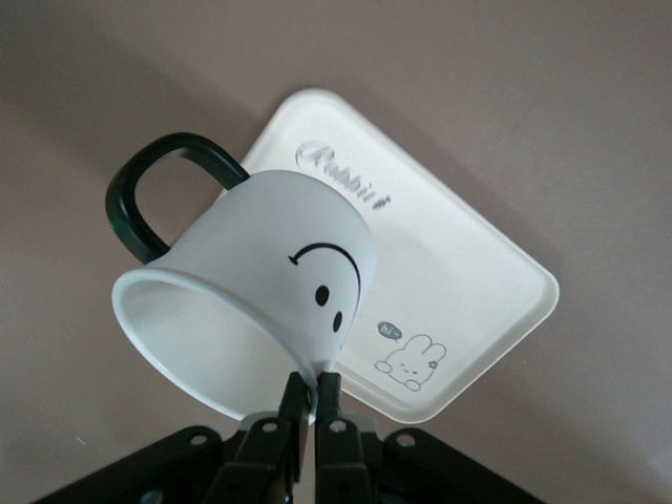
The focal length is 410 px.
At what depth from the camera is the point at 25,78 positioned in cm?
30.8

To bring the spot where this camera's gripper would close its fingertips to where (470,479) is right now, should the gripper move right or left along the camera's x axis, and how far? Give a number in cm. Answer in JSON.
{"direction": "right", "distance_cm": 4.2}

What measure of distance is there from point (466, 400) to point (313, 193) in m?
0.344

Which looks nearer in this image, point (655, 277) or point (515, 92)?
point (515, 92)

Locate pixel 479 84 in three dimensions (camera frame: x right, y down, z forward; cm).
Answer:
(10.8, -13.3, 31.3)

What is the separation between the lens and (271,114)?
12.63 inches

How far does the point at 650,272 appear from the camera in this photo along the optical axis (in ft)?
1.242

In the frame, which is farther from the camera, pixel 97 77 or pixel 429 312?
pixel 429 312

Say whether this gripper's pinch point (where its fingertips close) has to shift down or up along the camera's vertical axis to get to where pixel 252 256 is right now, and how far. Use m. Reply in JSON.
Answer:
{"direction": "up", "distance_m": 0.062}

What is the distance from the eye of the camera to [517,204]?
1.152 ft

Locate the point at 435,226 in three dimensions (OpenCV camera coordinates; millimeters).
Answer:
(84, -26, 357)

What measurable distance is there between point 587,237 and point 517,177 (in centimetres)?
9.1

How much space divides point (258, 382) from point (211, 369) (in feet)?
0.078

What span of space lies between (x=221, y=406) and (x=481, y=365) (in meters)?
0.305

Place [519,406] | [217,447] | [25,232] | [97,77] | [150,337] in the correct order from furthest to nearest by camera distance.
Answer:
[519,406]
[25,232]
[97,77]
[150,337]
[217,447]

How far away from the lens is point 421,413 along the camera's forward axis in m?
0.443

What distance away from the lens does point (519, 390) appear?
1.421 ft

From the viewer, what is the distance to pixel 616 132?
1.075 ft

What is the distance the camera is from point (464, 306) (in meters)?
0.389

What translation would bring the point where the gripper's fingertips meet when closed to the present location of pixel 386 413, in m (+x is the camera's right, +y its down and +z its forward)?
(0.062, 0.108, 0.277)

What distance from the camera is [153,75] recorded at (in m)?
0.308

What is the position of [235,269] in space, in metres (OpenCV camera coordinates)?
(-0.035, 0.004, 0.139)

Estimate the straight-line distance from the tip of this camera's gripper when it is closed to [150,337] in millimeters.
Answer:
79

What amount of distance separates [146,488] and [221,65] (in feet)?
0.965

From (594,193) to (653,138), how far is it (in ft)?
0.194

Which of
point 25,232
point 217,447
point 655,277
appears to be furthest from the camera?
point 655,277
